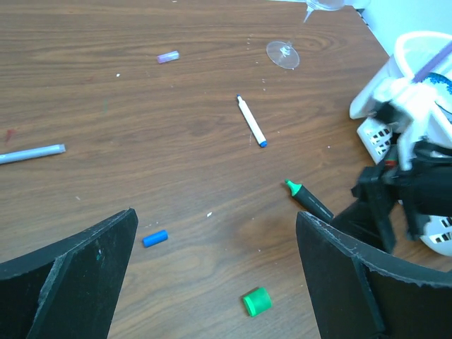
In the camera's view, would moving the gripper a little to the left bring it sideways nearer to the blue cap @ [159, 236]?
yes
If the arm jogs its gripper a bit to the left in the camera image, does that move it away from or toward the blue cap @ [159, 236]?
toward
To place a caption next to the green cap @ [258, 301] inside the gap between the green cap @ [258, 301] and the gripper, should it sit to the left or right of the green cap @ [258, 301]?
left
